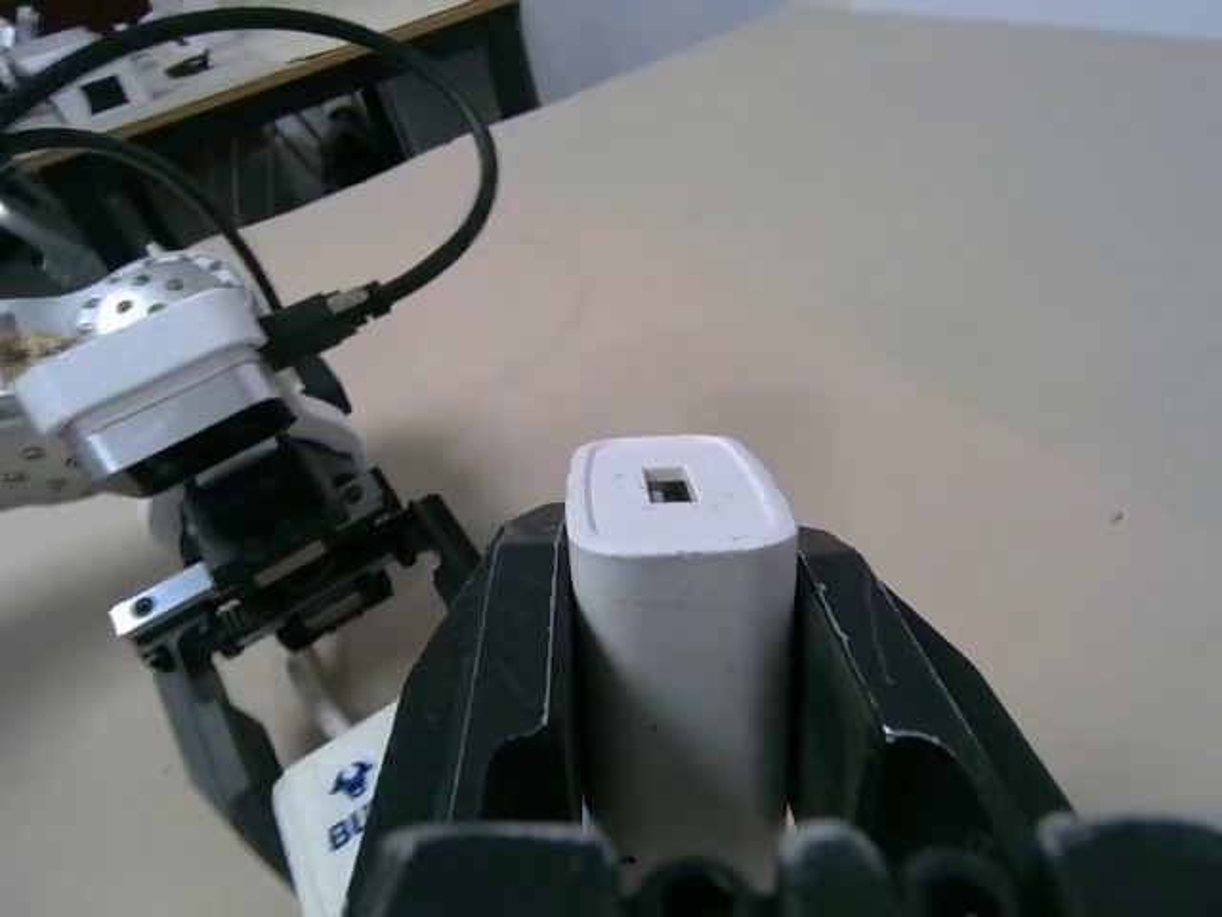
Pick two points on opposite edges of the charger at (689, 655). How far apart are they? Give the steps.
Actual size: about 1.9 cm
Edge pixels: (587, 655), (789, 655)
Size in the image = 789 - 587 = 202 px
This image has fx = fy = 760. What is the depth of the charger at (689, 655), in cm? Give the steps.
Distance = focal length * actual size / size in the image = 760 * 1.9 / 202 = 7.1 cm
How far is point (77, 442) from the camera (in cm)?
15.8
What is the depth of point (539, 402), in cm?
34.2
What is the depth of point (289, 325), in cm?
18.2
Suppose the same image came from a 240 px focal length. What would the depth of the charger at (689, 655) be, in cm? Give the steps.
Distance = focal length * actual size / size in the image = 240 * 1.9 / 202 = 2.3 cm
